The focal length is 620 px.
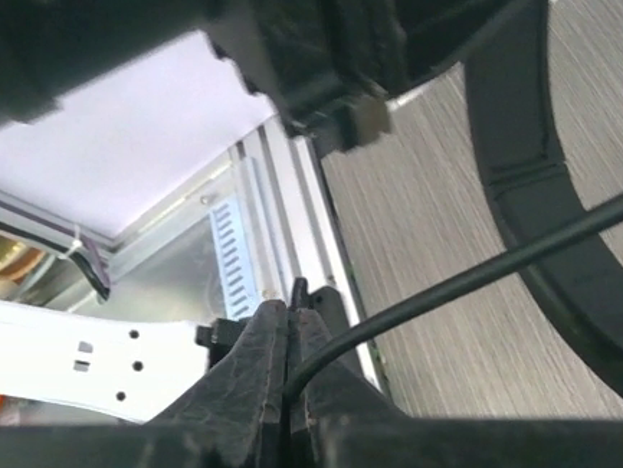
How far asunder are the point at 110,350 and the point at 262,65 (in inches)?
10.99

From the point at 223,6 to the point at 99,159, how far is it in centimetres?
57.3

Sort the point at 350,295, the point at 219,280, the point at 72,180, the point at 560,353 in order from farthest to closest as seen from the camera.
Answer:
the point at 72,180 > the point at 219,280 > the point at 350,295 > the point at 560,353

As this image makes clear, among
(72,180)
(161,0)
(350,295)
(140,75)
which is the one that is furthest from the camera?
(72,180)

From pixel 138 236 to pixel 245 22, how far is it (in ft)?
2.126

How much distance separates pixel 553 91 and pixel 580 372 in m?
0.206

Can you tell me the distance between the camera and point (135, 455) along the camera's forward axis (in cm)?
3.3

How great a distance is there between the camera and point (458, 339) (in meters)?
0.436

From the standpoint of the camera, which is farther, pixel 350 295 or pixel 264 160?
pixel 264 160

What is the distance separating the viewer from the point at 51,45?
3.58 inches

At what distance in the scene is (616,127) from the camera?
0.422 m

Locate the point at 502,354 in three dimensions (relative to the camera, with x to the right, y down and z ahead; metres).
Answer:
(0.126, 0.080, 0.412)

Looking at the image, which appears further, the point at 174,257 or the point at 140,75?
the point at 174,257

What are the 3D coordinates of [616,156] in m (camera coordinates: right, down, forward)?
(0.202, -0.051, 0.415)

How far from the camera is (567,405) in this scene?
377mm

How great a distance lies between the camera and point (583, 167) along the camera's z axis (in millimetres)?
426

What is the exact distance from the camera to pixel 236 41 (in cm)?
10.5

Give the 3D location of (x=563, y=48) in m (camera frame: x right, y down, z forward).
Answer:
(0.188, -0.139, 0.470)

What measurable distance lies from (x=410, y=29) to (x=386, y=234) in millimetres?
390

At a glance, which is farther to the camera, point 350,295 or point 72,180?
point 72,180

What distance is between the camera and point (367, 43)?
0.349ft

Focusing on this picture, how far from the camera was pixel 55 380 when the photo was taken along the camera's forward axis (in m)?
0.330
